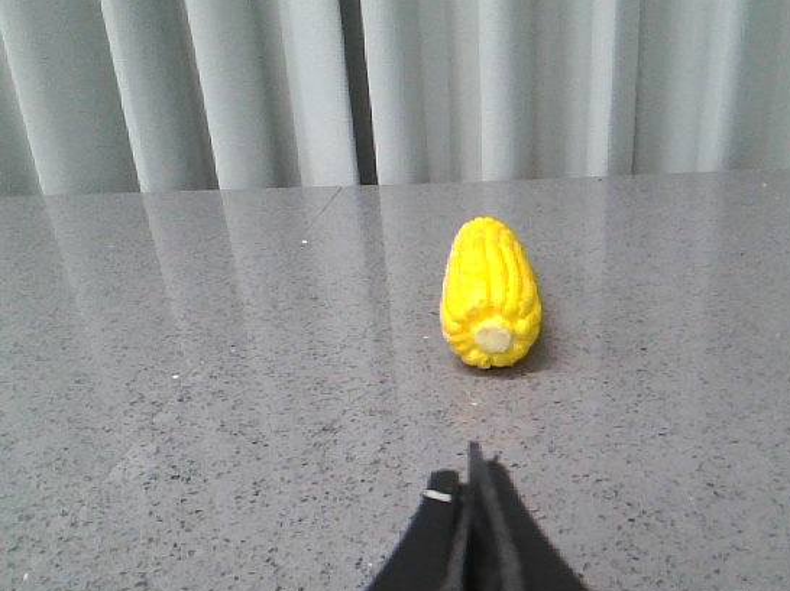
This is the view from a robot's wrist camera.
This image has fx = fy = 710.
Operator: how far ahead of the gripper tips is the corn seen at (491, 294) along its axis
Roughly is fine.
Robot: 23 centimetres
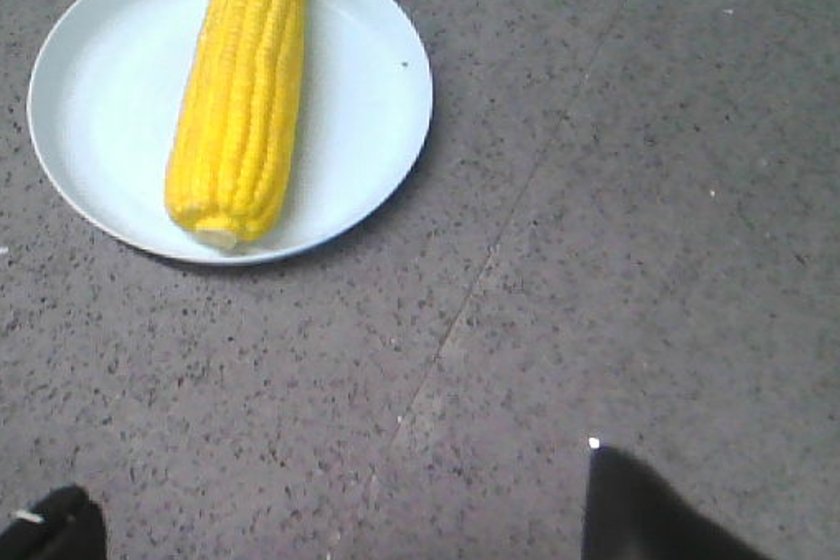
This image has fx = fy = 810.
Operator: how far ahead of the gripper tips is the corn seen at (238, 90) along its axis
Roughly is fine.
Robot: 26 centimetres
